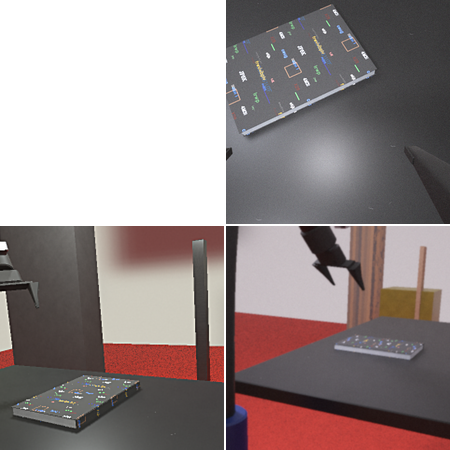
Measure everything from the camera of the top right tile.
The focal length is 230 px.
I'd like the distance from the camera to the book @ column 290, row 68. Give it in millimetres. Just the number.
362
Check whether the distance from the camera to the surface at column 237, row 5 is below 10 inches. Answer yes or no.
no
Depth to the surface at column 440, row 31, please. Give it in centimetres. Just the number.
40.2
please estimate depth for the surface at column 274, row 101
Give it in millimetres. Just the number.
341
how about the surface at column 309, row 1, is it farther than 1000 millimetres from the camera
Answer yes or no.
no
